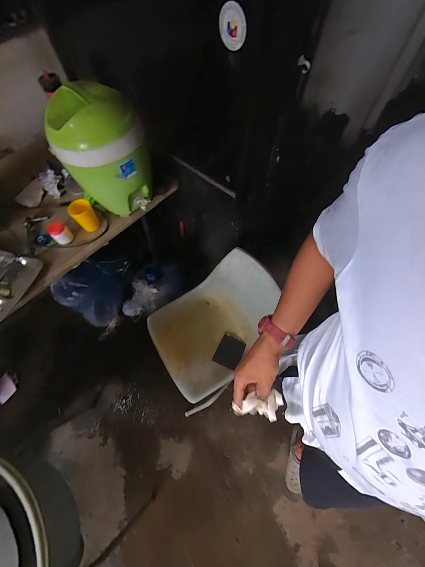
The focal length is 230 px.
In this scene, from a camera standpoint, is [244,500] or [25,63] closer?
[25,63]

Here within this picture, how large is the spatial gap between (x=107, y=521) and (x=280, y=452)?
2.921ft

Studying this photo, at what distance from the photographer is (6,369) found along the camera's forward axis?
1.477 metres

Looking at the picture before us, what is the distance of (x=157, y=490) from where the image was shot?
44.69 inches

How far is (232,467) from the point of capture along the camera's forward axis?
117.6cm

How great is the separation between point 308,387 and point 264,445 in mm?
1031

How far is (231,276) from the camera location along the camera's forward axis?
3.272 feet

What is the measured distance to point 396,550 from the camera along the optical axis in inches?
40.22

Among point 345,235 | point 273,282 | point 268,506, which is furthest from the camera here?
point 268,506

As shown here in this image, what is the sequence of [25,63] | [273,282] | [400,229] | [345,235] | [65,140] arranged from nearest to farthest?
1. [400,229]
2. [345,235]
3. [65,140]
4. [273,282]
5. [25,63]

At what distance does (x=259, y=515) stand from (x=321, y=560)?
29.2 cm

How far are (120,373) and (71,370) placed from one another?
260mm

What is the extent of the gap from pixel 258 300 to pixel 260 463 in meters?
0.873

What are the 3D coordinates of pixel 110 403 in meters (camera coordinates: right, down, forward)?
(-0.579, 0.682, 1.327)

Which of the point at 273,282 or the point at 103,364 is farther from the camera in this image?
the point at 103,364

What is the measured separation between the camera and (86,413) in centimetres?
128.6

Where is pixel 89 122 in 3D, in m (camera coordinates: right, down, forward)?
(-0.326, -0.426, 0.618)

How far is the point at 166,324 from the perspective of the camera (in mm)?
1135

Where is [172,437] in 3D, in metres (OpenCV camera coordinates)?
(-0.211, 0.824, 1.251)

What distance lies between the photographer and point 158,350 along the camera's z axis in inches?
42.69

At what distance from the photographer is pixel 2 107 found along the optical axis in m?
1.019

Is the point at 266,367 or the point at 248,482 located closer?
the point at 266,367

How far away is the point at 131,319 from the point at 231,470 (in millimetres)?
1003
